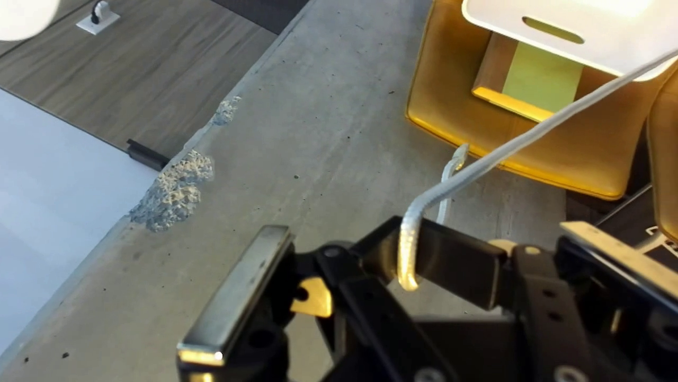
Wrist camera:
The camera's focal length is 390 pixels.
In camera coordinates, the point at column 375, row 95 has a depth of 0.853 m.
The range from the camera to the point at column 197, row 92 is 1.526 m.
The point at column 551, row 59 appears at a camera distance of 0.632 m.
Comparing the point at column 54, row 183 with the point at column 256, row 218, the object at greater depth is the point at column 54, row 183.
Comparing how far the point at column 68, row 17 and the point at column 403, row 35 are from the camera, the nearer is the point at column 403, row 35.
